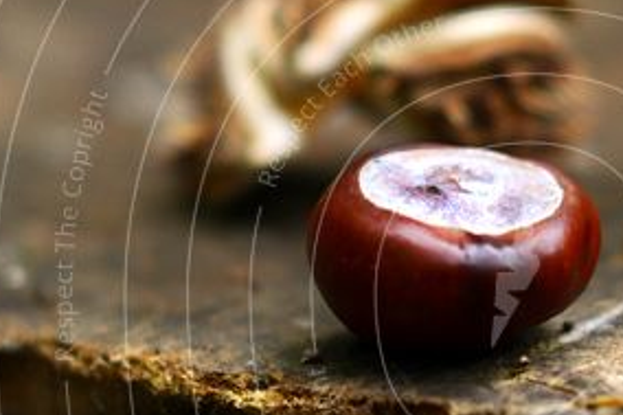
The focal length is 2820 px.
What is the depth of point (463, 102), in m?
0.39
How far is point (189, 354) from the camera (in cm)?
33.0
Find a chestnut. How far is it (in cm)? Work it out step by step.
Location: (450, 247)
Edge pixels: (310, 253), (599, 238)
Apparent size = sqrt((599 - 310)^2 + (253 - 238)^2) = 289 px
Real size: about 3.2 cm
Depth = focal length * real size / apparent size = 2820 * 3.2 / 289 = 31.2 cm
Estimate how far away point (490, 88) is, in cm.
38.7
